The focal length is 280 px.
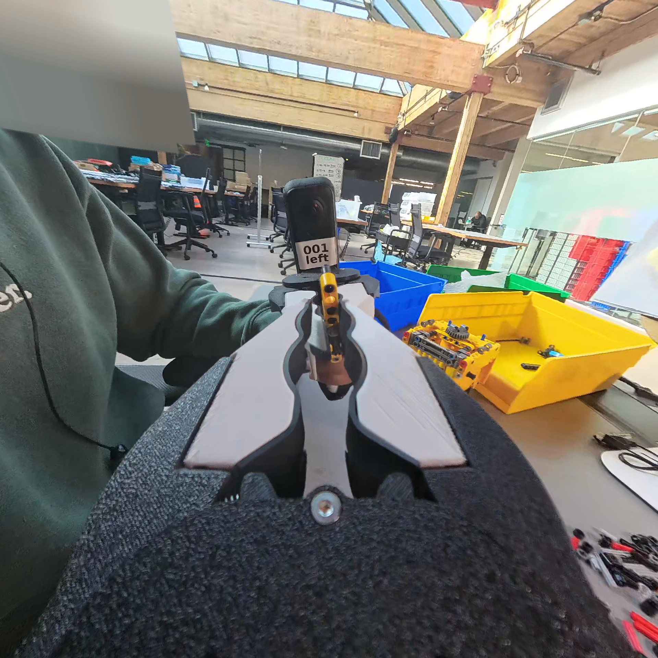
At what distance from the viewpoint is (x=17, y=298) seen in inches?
6.56

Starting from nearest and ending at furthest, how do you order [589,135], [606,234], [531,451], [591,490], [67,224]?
[67,224]
[591,490]
[531,451]
[606,234]
[589,135]

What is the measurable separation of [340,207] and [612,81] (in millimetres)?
4366

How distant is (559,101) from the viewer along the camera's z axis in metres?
4.460

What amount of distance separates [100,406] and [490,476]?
25.7 cm

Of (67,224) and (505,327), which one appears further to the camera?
(505,327)

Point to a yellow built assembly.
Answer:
[448, 347]

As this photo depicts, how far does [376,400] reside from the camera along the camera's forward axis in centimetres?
7.8

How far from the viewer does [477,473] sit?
2.41 inches

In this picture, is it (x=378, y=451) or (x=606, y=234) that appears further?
(x=606, y=234)

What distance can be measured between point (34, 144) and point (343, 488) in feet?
1.279

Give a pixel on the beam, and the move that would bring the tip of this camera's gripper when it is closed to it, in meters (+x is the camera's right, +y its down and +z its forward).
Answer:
(328, 299), offset (0.000, 0.000, -0.019)

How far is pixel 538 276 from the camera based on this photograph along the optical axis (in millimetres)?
4824

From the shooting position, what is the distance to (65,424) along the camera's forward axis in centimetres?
17.6

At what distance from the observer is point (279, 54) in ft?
13.249

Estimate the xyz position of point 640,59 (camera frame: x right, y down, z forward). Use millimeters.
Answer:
(3911, -3382, 3468)

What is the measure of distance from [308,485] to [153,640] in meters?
0.238

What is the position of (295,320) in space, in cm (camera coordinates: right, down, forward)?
(-1.4, -0.3, 11.4)

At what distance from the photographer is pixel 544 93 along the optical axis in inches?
182.00
